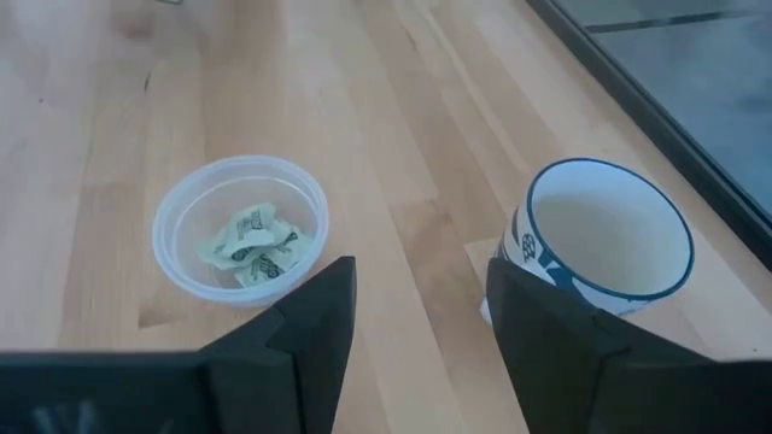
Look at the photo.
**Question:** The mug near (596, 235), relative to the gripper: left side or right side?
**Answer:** right

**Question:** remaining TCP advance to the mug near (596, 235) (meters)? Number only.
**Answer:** 0.124

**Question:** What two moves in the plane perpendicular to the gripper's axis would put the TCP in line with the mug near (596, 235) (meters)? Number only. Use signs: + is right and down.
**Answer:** [0.120, 0.039]

